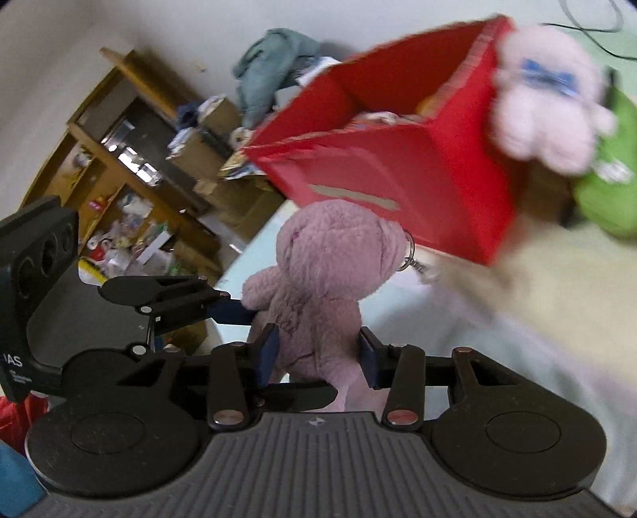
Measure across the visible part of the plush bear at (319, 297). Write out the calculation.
Real span ≈ 8.5 cm
Opposite edges: (304, 381), (337, 199)
Span in the image = √((337 - 304)² + (381 - 199)²) = 185 px
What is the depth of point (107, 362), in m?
0.103
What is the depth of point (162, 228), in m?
2.250
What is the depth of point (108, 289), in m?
0.154
